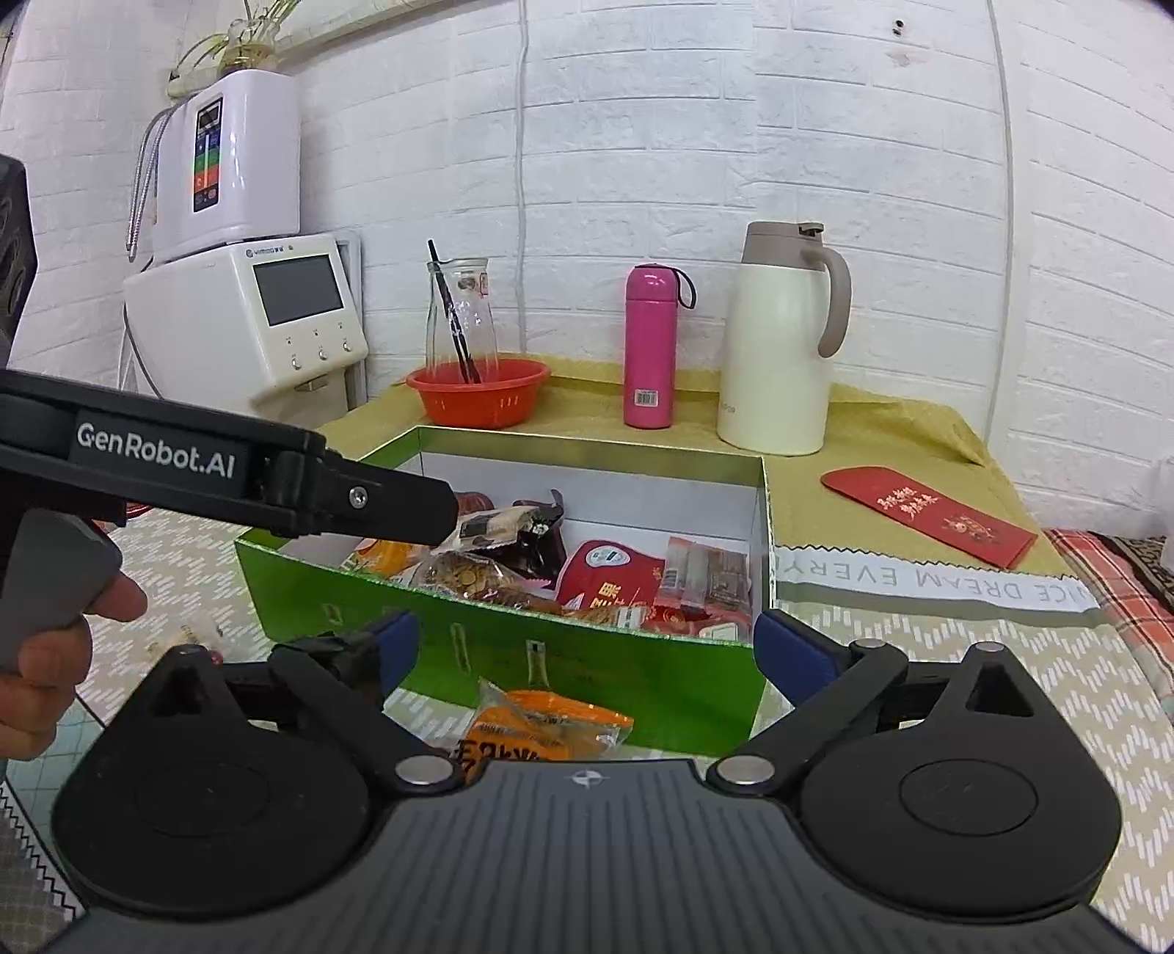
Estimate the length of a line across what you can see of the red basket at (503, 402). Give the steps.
Real span ≈ 14.3 cm
Edge pixels: (423, 403), (539, 388)
Span in the image = √((539 − 423)² + (403 − 388)²) = 117 px
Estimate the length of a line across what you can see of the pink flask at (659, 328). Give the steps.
Real span ≈ 19.7 cm
Edge pixels: (657, 428), (661, 266)
Span in the image = √((661 − 657)² + (428 − 266)²) = 162 px
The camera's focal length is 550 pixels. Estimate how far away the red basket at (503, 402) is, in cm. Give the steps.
Distance = focal length × real span / span in the image = 550 × 14.3 / 117 = 67.2 cm
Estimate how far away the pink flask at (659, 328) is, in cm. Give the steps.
Distance = focal length × real span / span in the image = 550 × 19.7 / 162 = 66.9 cm
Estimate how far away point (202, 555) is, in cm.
36.5
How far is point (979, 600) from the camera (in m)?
0.305
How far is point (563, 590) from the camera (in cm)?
31.2
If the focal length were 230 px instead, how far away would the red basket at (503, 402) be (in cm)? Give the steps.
Distance = focal length × real span / span in the image = 230 × 14.3 / 117 = 28.1 cm
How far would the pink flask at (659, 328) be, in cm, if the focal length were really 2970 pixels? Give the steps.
Distance = focal length × real span / span in the image = 2970 × 19.7 / 162 = 361.2 cm
